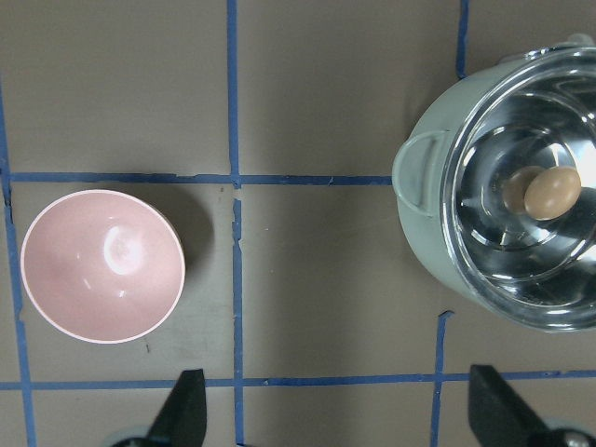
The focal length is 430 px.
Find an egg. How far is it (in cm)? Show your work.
Pixel: (553, 193)
Edge pixels: (542, 172), (562, 214)
Size in pixels = sqrt((562 - 542)^2 + (214 - 172)^2) = 47 px
Actual size ≈ 4.3 cm
Depth = focal length * actual size / size in pixels = 430 * 4.3 / 47 = 39.3 cm
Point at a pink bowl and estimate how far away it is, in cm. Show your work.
Pixel: (102, 258)
Edge pixels: (102, 190), (102, 343)
Size in pixels = 343 - 190 = 153 px
Actual size ≈ 15.3 cm
Depth = focal length * actual size / size in pixels = 430 * 15.3 / 153 = 43.0 cm
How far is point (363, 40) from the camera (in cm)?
46.4
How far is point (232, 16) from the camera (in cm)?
45.9
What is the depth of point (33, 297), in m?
0.425
